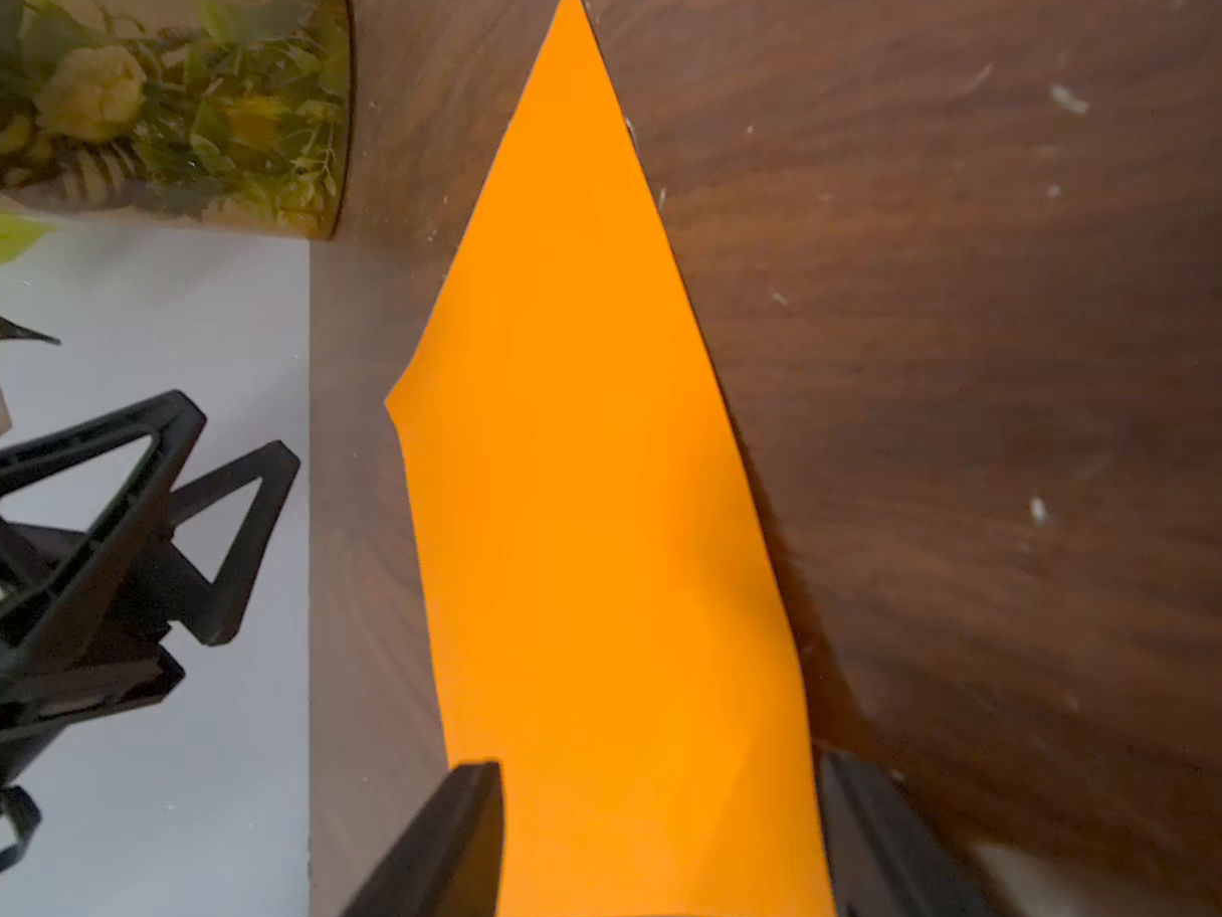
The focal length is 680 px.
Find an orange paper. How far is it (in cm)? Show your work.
Pixel: (613, 648)
Opposite edges: (519, 105), (659, 915)
Size in the image = √((659 − 519)² + (915 − 105)²) = 822 px
True size ≈ 18.9 cm
Depth = focal length × true size ÷ size in the image = 680 × 18.9 ÷ 822 = 15.6 cm
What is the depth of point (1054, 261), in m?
0.08
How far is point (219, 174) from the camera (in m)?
0.37
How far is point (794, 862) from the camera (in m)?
0.11
